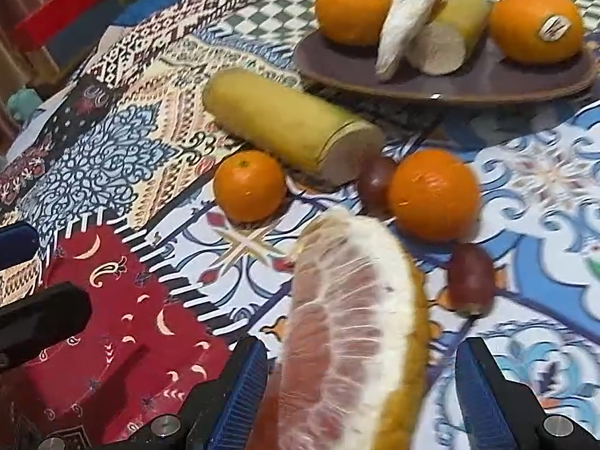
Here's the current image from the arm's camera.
how wide the dark fruit at pixel (470, 273) is? Reply in plain English.
Answer: My estimate is 0.6 in.
closest to cam between the pomelo wedge and the dark fruit at pixel (470, 273)? Reply in plain English.
Answer: The pomelo wedge is nearer.
Roughly how long would you say the dark fruit at pixel (470, 273) is? Reply in plain English.
Answer: Estimated 1.0 in.
